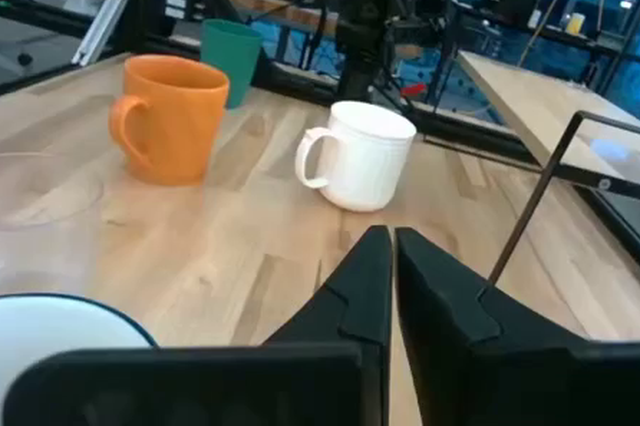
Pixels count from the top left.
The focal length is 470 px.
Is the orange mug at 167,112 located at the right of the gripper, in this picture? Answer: No
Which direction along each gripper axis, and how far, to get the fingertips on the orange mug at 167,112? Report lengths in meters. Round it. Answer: left by 0.17, down by 0.04, forward by 0.27
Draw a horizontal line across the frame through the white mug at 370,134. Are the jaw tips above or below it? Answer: Below
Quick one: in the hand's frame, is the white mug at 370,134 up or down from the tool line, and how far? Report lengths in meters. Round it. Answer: down by 0.07
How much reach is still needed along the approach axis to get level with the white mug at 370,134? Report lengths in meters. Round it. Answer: 0.31
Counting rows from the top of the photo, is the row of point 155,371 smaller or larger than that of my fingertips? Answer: Larger
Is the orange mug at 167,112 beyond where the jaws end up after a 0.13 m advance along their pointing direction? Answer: Yes
